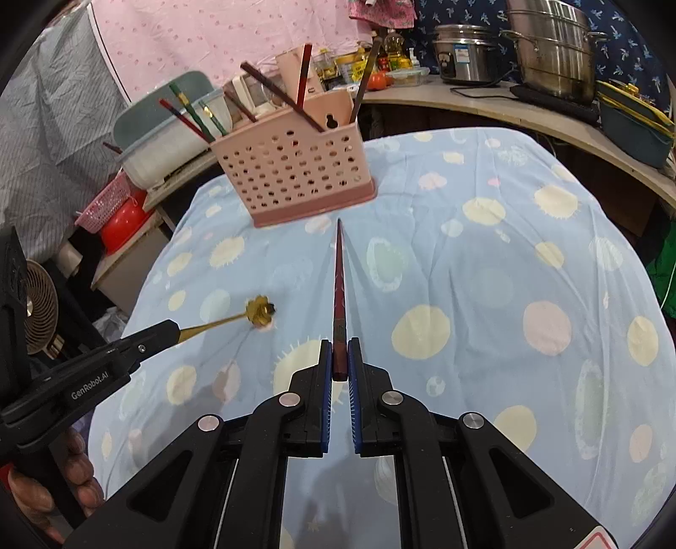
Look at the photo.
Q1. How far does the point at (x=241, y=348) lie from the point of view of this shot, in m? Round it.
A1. 0.23 m

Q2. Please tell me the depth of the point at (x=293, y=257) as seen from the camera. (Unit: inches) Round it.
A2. 12 in

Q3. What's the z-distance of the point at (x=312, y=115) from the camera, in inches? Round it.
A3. 12 in

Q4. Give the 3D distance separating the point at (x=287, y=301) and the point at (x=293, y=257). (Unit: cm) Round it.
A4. 6 cm

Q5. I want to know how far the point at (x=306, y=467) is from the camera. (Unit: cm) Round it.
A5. 15 cm

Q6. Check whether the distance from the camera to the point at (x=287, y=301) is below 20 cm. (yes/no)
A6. No

